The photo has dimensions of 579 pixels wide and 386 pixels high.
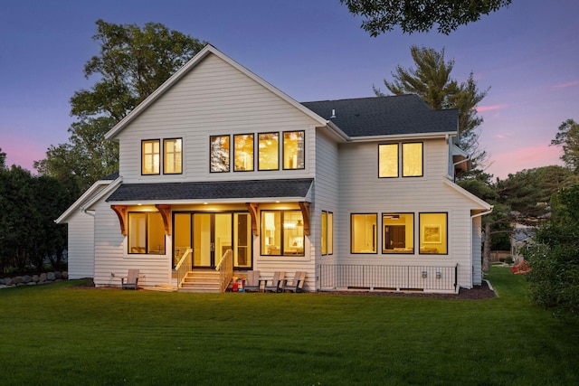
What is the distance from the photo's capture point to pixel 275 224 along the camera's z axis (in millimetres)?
19453

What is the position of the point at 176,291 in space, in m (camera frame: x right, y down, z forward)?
(-4.04, 3.54, 19.36)

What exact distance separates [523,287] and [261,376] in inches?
655

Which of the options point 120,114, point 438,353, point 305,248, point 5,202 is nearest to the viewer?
point 438,353

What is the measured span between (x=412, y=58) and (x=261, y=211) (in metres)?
31.3

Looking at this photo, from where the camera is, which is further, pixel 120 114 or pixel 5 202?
pixel 120 114

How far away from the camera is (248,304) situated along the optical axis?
51.7 ft

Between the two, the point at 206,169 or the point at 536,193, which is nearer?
the point at 206,169

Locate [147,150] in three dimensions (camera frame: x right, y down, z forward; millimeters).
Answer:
(-5603, -1672, 21203)

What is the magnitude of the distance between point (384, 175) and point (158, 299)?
32.3ft

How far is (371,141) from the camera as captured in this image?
840 inches

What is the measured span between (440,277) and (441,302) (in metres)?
4.25

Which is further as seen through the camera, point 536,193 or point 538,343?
point 536,193

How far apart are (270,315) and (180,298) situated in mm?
4600

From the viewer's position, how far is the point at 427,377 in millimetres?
7531

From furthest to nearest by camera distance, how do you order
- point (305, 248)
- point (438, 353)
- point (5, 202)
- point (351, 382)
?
point (5, 202) > point (305, 248) > point (438, 353) > point (351, 382)

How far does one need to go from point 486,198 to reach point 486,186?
2080 millimetres

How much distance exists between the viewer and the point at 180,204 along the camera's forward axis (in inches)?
796

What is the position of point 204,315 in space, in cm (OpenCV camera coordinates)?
(-216, 314, 1374)

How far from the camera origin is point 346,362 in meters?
8.16

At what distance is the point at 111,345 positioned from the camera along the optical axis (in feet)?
30.4

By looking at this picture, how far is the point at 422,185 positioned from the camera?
20.8m

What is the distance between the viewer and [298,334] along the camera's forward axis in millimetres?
10609
